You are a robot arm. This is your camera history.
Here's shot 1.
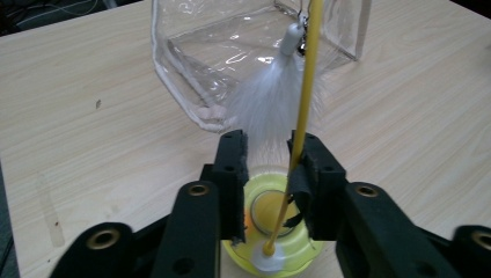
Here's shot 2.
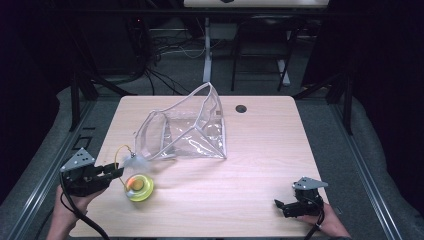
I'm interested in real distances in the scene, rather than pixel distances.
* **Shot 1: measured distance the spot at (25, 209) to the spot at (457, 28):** 28.0 in.
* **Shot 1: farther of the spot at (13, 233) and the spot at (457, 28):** The spot at (457, 28).
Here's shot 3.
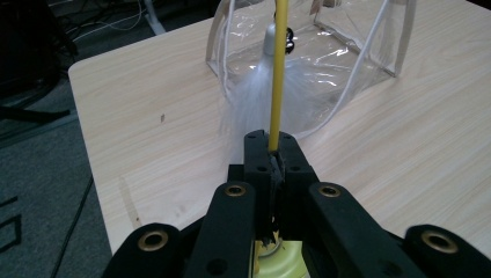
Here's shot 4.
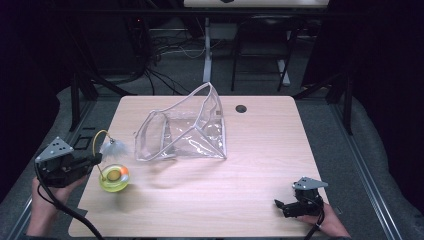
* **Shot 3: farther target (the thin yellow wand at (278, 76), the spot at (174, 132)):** The spot at (174, 132).
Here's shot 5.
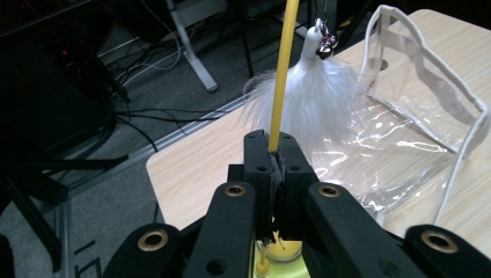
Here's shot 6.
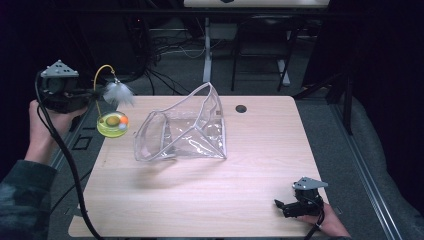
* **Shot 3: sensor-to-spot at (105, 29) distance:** 67.1 in.
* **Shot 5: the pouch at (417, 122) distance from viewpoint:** 17.5 in.
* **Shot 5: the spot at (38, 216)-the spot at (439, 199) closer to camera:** The spot at (439, 199).
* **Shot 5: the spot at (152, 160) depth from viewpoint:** 20.6 in.
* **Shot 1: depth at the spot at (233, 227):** 3.2 in.
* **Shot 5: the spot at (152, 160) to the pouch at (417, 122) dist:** 20.2 in.
